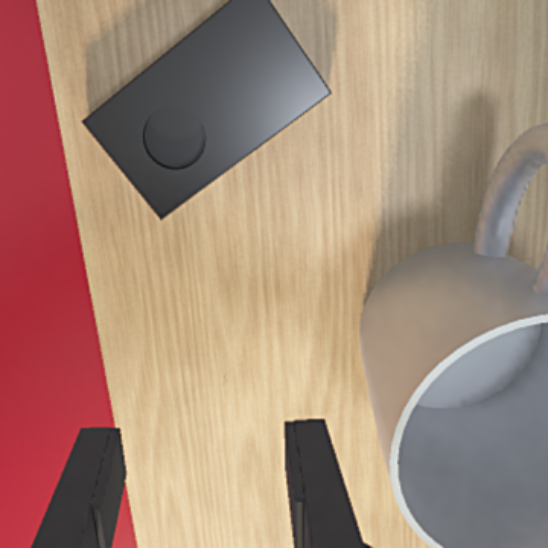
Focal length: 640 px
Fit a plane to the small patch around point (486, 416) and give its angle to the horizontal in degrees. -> ~84 degrees
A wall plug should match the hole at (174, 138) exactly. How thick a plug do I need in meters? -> ~0.02 m
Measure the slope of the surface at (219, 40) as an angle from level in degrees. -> ~0 degrees
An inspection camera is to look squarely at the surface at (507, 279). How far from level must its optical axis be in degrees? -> ~4 degrees
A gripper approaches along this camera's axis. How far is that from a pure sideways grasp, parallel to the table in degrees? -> ~70 degrees
